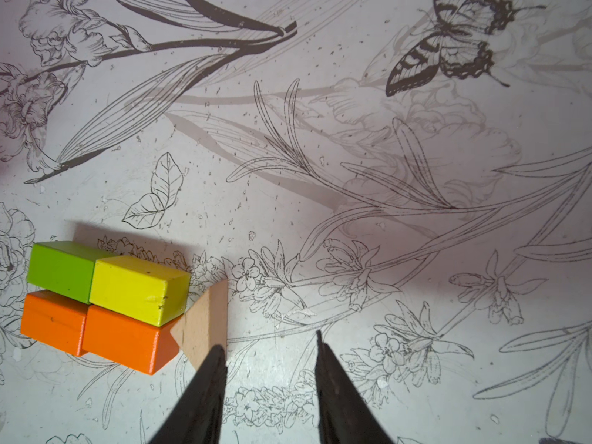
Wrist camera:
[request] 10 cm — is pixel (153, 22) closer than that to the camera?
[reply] no
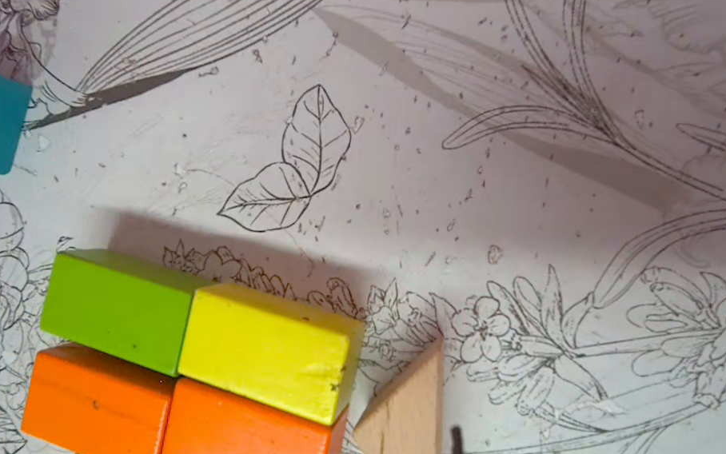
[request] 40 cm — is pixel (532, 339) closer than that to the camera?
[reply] yes
